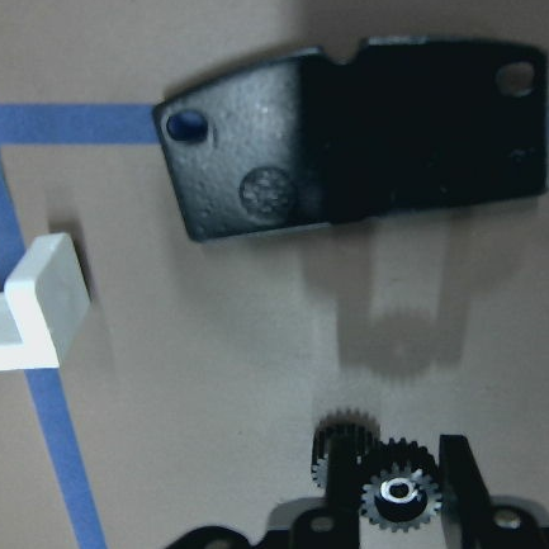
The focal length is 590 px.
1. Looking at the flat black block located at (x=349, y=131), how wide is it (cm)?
Roughly 3.6cm.
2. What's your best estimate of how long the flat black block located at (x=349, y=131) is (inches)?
Roughly 3.4in.
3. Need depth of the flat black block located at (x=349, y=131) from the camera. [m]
I'd estimate 0.133m.
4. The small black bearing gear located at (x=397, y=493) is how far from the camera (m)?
It's roughly 0.154m from the lens.
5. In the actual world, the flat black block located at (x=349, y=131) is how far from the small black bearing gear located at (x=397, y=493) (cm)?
About 9.4cm apart.
